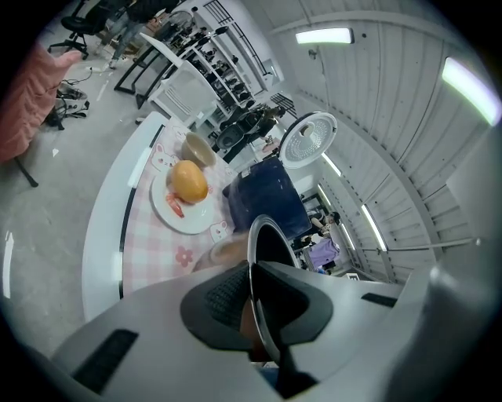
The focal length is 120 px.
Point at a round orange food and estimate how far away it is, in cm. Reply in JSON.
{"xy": [189, 181], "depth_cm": 20.6}
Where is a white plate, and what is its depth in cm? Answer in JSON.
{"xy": [187, 217], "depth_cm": 22.4}
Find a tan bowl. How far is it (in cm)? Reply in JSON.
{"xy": [198, 148], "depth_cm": 33.7}
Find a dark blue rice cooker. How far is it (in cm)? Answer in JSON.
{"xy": [263, 197], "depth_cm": 30.3}
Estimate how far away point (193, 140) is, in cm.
31.5
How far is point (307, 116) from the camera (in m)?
0.285
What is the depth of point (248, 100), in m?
2.417
